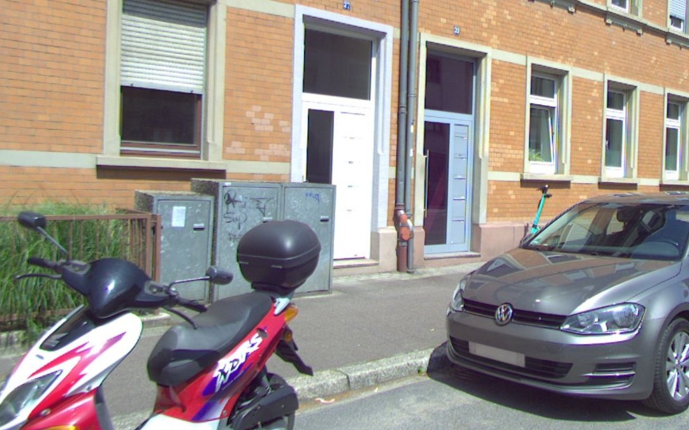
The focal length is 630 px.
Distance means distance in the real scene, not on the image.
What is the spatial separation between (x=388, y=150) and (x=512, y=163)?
2.72 metres

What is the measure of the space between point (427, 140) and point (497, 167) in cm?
151

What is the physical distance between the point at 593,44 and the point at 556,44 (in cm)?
116

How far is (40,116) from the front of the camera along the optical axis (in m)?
6.68

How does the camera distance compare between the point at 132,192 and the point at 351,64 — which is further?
the point at 351,64

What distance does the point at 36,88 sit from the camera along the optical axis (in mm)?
6609

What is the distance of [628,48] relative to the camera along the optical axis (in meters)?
12.5

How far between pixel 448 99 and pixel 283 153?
155 inches

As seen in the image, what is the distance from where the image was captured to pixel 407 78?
30.0 feet

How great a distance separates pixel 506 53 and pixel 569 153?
2409 mm

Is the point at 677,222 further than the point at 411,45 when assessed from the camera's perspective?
No

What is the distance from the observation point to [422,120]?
370 inches

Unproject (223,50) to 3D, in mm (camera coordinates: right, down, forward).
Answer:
(-1441, -1901, 7606)

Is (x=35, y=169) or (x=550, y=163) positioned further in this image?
(x=550, y=163)

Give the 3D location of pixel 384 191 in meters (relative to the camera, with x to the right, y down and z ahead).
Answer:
(0.59, -0.33, 9.09)

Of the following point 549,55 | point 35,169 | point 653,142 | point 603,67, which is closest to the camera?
point 35,169

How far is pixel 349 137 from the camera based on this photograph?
8.93 m

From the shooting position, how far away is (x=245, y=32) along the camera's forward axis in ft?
25.5

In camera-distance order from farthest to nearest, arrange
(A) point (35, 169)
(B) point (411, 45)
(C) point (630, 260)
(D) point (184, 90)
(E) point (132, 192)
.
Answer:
(B) point (411, 45) > (D) point (184, 90) > (E) point (132, 192) > (A) point (35, 169) > (C) point (630, 260)

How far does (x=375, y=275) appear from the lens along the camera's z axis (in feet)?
28.7

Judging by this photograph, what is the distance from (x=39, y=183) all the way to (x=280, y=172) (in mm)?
2737

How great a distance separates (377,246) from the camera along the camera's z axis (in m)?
9.07

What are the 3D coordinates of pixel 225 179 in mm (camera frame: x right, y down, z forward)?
(-1229, -357, 6723)
